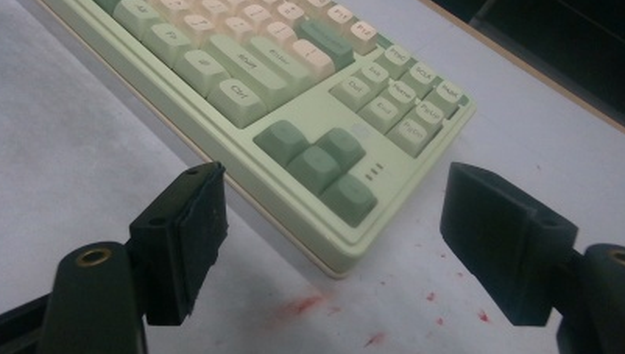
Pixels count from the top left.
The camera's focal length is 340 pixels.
Say which is nearer to the lens: the point at column 593, row 301 or the point at column 17, row 131. the point at column 593, row 301
Let me know the depth of the point at column 415, row 306. 149 mm
What is the direct line distance between the point at column 267, row 233 and the point at column 415, row 306? 72 mm
is the point at column 165, row 172 further away than 70 mm from cam yes
Say the depth of the point at column 351, row 231. 135 mm
Who's closer to the camera, the point at column 49, row 284 or the point at column 267, row 233? the point at column 49, row 284
What distance separates the point at column 351, row 231 from the point at column 49, row 284? 105 mm
